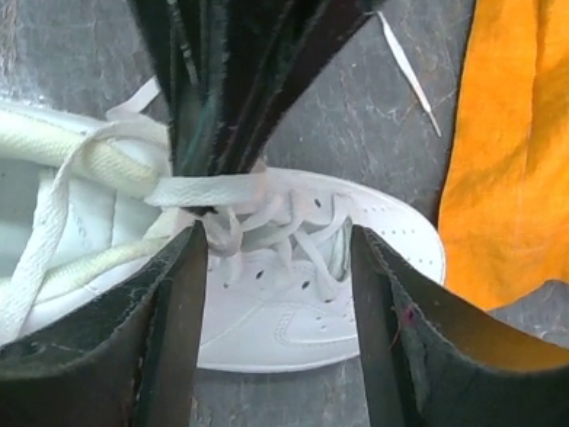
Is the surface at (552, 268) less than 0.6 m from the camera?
yes
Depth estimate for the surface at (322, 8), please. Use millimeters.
111 mm
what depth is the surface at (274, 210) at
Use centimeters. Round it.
21 cm
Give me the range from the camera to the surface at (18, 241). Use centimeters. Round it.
23 cm
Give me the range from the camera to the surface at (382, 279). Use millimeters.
113 mm
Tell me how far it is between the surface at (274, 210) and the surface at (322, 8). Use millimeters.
106 mm
